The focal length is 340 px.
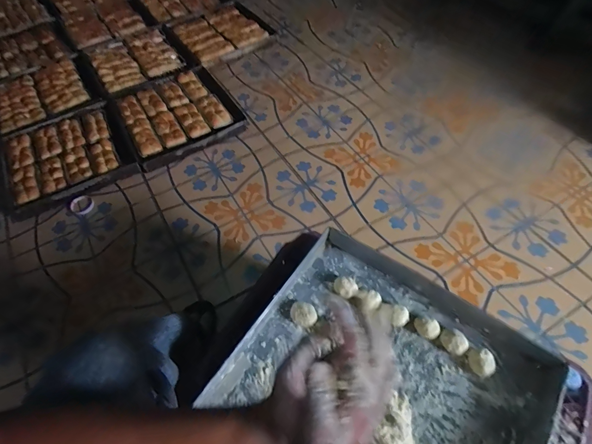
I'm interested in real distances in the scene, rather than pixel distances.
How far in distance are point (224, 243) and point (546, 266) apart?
0.987 meters

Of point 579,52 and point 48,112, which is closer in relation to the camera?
point 48,112

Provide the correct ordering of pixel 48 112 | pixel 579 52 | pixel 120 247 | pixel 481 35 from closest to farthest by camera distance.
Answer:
pixel 120 247 → pixel 48 112 → pixel 579 52 → pixel 481 35

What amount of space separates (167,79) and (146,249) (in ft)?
2.783

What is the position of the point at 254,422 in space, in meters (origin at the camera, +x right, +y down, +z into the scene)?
(-0.041, 0.190, 0.315)

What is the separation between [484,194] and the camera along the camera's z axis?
116.7cm

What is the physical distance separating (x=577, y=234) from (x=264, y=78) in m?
1.329

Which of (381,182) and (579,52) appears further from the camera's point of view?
(579,52)

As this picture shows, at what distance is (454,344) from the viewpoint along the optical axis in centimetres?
63.4

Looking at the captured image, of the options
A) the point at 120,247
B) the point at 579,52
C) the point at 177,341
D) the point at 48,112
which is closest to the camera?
the point at 177,341

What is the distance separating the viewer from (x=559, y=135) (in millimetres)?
1417

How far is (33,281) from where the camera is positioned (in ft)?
3.336

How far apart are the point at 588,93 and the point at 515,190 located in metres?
0.927

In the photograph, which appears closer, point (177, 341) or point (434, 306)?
point (434, 306)

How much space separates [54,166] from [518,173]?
1.691 metres

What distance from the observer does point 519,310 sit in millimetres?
1001

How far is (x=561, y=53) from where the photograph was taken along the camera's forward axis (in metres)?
1.758

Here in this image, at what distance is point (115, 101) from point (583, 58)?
214.8 centimetres

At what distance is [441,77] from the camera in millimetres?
1688

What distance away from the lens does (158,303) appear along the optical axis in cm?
94.6

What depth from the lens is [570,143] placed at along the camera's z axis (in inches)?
54.76

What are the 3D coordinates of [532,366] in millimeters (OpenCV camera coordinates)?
(409, 254, 632)

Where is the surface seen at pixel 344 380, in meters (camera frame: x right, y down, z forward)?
(0.043, 0.145, 0.314)
